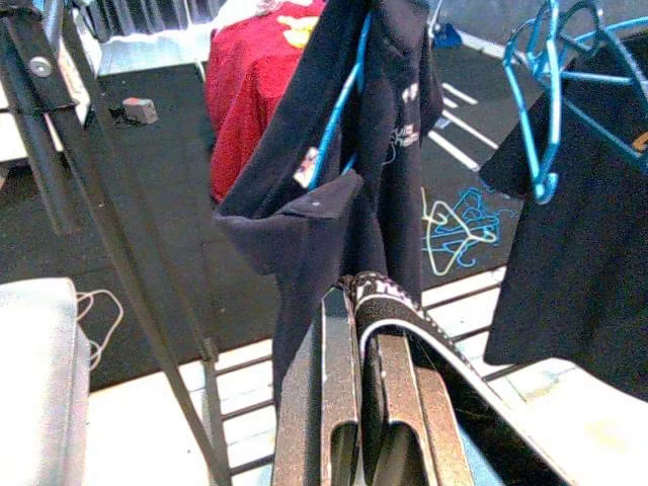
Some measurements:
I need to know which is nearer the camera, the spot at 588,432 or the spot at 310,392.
the spot at 310,392
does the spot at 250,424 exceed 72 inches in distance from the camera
no
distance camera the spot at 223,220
13.7 inches
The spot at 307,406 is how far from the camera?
2.5 inches
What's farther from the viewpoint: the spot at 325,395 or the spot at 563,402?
the spot at 563,402
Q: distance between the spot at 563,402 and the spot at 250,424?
29.3 inches
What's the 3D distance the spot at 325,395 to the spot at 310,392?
0.1 inches
